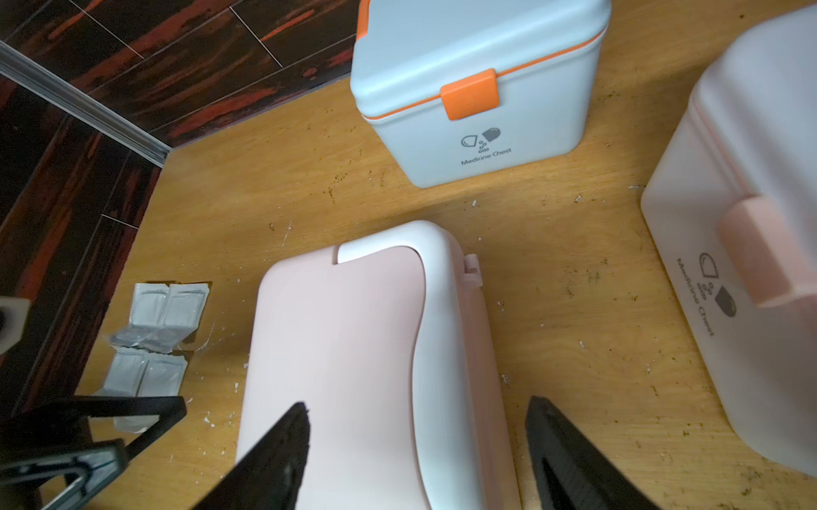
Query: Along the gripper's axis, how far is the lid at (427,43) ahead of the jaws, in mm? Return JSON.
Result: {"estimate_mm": 220}
